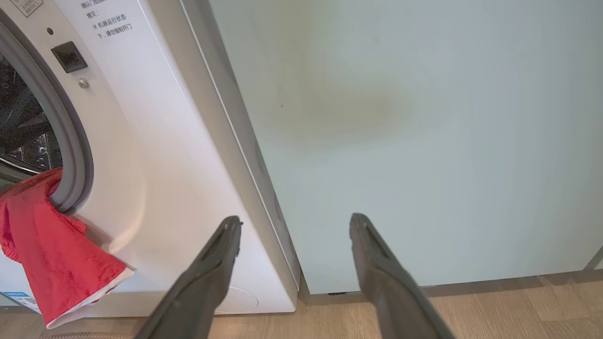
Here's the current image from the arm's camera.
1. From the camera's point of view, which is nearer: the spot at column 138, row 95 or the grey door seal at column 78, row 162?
The spot at column 138, row 95
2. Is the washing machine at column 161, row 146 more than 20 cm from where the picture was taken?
Yes
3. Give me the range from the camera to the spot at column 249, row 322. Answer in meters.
0.498 m
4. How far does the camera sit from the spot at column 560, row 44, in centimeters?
19.6 cm
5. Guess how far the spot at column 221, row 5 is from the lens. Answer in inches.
7.2 in
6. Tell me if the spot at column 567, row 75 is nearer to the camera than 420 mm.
Yes
